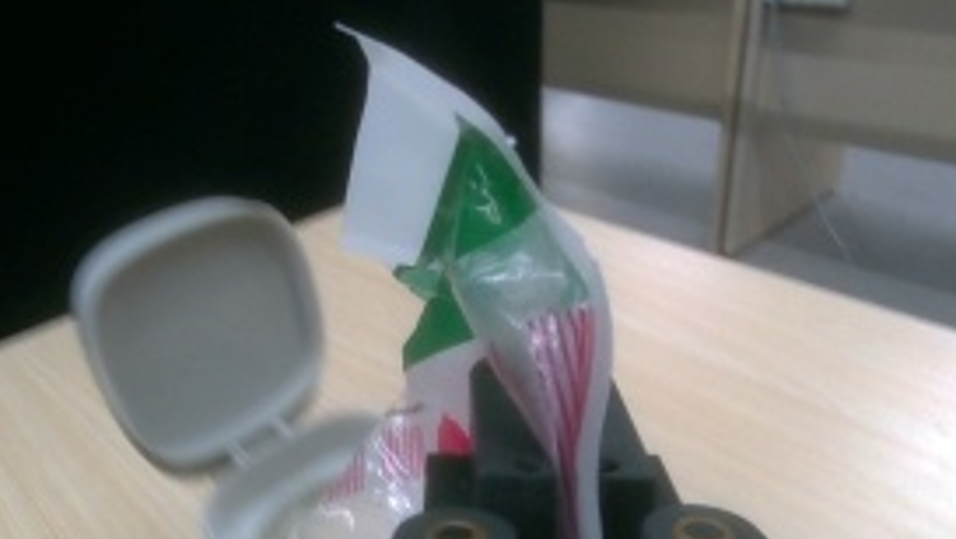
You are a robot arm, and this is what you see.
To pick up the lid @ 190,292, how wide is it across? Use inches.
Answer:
Approximately 2.8 inches.
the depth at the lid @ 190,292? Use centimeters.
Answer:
Around 22.3 centimeters.
